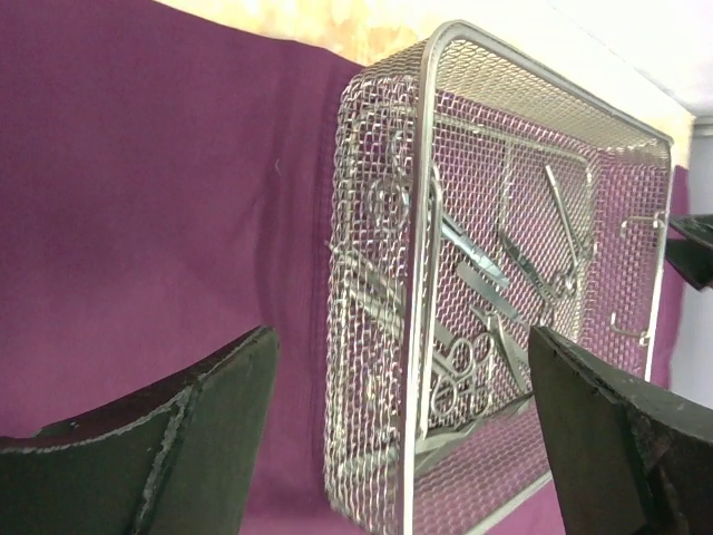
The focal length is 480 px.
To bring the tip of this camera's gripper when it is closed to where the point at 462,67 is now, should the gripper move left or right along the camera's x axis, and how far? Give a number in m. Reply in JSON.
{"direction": "right", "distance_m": 0.044}

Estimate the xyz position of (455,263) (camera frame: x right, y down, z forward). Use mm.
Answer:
(67, -3, 320)

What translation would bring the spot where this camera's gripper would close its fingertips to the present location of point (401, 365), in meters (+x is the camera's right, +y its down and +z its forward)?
(0.006, 0.022, 0.055)

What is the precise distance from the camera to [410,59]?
197 mm

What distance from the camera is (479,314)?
345mm

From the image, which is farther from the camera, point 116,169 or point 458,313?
point 458,313

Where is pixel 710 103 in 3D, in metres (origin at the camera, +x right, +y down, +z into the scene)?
(0.507, -0.236, 0.641)

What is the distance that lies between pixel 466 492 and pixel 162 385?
251 millimetres

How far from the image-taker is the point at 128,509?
2.82 inches

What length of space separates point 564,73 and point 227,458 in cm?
41.7

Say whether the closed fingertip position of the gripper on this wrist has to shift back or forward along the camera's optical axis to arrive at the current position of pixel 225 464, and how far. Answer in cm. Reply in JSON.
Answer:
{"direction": "back", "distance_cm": 4.1}

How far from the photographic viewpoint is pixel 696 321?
752 mm

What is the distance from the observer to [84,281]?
7.04 inches

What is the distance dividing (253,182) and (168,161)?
0.122 ft

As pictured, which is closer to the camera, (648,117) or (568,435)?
(568,435)

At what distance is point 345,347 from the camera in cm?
26.1

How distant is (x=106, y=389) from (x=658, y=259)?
44.5 centimetres

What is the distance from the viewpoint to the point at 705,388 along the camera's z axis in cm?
78.3

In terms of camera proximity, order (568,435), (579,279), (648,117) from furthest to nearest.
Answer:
1. (648,117)
2. (579,279)
3. (568,435)

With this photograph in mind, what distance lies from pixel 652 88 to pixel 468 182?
41.2 centimetres

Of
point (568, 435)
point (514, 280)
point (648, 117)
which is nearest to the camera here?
point (568, 435)

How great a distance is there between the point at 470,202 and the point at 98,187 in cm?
22.7

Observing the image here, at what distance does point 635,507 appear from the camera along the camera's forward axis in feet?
0.245

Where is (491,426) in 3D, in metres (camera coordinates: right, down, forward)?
(0.104, 0.122, 0.361)

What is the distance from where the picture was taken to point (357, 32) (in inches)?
9.66

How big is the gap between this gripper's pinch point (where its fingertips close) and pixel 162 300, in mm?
103

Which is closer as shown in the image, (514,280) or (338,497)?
(338,497)
